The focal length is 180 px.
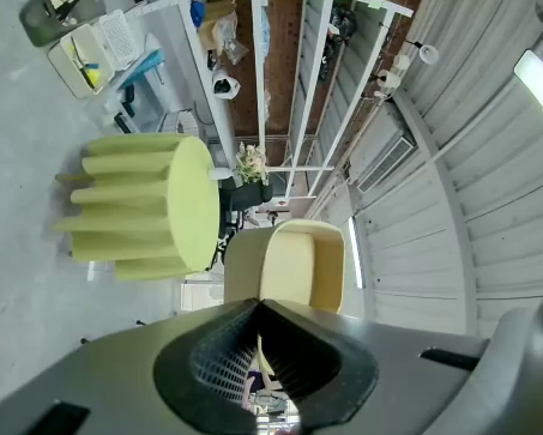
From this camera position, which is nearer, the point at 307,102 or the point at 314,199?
the point at 307,102

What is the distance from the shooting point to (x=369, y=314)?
117.01 inches

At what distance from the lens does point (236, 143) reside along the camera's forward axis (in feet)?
9.414

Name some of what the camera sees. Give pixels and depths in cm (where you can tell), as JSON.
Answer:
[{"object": "table", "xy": [140, 221], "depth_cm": 51.5}, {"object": "container", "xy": [302, 266]}]

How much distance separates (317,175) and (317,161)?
0.869 ft

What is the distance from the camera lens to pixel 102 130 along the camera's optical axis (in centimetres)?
83.8

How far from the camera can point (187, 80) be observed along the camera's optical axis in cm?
171.5

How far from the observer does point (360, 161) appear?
9.542 ft

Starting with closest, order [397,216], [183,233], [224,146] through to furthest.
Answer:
[183,233], [224,146], [397,216]

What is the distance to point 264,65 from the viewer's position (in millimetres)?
1707

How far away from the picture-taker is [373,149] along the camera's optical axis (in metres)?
2.492

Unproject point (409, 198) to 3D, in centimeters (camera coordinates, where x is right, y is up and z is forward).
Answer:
(195.1, 26.5, 226.1)

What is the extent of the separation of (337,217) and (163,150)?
4805 mm

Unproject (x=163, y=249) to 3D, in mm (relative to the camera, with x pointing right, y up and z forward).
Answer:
(-371, -114, 561)

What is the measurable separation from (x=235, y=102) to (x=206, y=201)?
1.945 m

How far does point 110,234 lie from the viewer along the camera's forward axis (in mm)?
529

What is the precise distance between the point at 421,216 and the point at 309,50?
2314 mm

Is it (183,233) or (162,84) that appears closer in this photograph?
(183,233)
